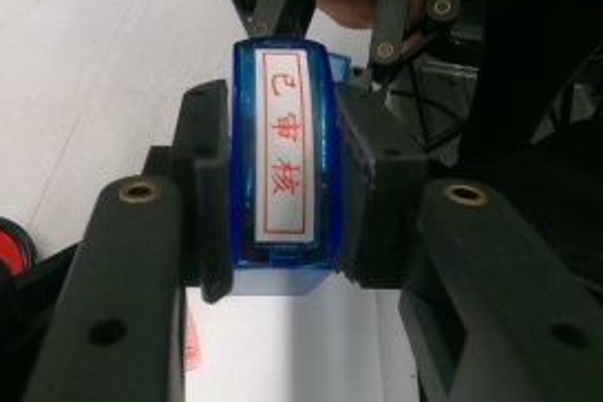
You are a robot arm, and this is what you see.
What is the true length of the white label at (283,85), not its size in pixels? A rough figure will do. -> 4cm.
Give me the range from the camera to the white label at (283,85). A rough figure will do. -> 11cm.
